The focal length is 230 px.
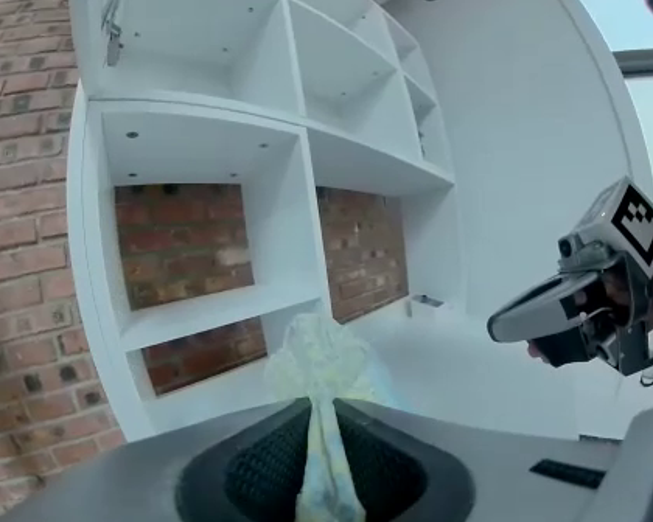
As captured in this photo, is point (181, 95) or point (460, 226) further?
point (460, 226)

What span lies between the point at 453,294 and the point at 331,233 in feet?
1.775

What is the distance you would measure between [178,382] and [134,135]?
499 mm

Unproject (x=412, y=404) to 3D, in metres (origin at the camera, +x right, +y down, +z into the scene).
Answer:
(0.176, 0.284, 0.401)

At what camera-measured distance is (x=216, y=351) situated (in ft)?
1.692

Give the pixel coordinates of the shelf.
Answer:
(207, 317)

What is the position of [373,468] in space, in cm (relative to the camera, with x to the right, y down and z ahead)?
(1.9, 8.1, 7.0)

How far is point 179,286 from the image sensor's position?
47.8 centimetres

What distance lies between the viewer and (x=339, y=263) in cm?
83.7

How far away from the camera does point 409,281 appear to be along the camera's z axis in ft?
3.288

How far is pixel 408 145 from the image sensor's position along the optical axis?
0.644 meters

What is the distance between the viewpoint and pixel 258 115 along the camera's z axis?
0.299m

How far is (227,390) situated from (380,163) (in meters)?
0.629

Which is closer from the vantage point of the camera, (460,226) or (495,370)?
(495,370)

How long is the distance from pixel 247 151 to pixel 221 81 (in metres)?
0.314

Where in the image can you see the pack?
(324, 358)

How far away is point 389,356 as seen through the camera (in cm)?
58.8

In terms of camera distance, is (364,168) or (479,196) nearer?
(364,168)

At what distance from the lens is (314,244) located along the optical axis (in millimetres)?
365
